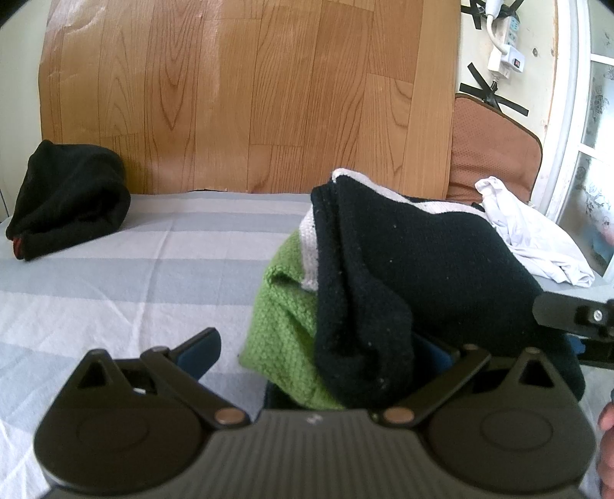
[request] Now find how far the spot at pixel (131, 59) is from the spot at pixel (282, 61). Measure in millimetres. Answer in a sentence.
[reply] The Euclidean distance from the spot at pixel (282, 61) to the spot at pixel (131, 59) measures 249 millimeters.
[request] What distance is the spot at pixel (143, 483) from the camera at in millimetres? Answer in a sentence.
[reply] The scene depth at the spot at pixel (143, 483) is 36 millimeters.
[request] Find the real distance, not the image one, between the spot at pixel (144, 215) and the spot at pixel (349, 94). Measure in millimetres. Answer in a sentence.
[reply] Taking depth into account, the spot at pixel (144, 215) and the spot at pixel (349, 94) are 357 millimeters apart.
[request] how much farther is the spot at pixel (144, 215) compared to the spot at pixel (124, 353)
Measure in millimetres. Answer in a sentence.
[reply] Depth-wise, the spot at pixel (144, 215) exceeds the spot at pixel (124, 353) by 177 millimeters.
